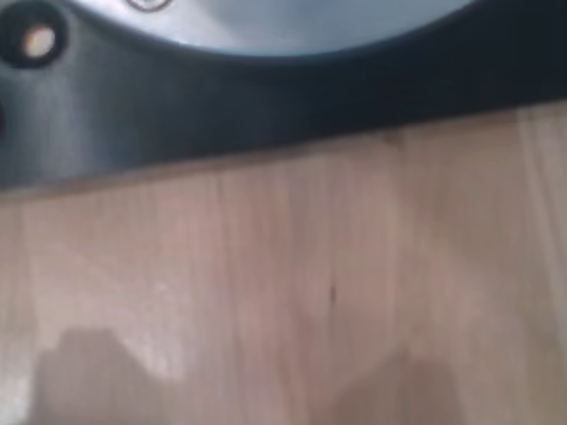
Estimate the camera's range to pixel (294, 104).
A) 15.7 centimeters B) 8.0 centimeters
A

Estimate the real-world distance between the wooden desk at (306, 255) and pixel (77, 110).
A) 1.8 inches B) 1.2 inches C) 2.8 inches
A

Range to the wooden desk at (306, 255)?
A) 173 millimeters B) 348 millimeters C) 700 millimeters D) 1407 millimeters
A

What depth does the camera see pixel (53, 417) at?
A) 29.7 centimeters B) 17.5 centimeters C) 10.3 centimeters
B

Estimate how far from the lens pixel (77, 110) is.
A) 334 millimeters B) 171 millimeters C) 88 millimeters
B

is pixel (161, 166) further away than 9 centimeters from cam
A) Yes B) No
A

